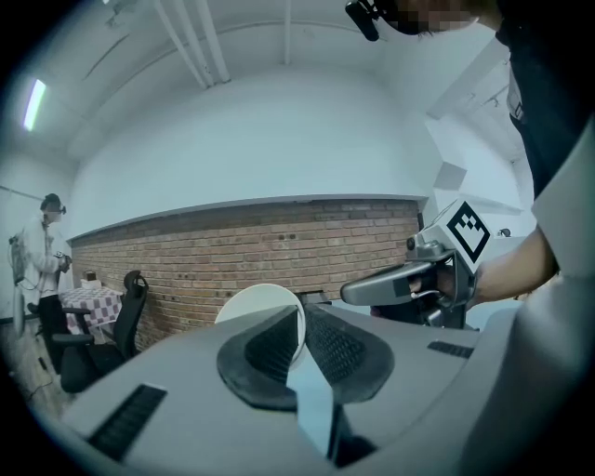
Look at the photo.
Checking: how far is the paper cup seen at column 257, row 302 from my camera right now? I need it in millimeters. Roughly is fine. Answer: 123 millimetres
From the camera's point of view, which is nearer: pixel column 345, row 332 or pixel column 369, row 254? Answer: pixel column 345, row 332
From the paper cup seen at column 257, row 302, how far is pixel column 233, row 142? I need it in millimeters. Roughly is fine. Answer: 1050 millimetres
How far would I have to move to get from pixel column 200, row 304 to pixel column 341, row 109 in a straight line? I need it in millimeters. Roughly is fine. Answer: 1820 millimetres
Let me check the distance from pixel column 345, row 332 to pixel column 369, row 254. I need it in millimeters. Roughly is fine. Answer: 971 millimetres
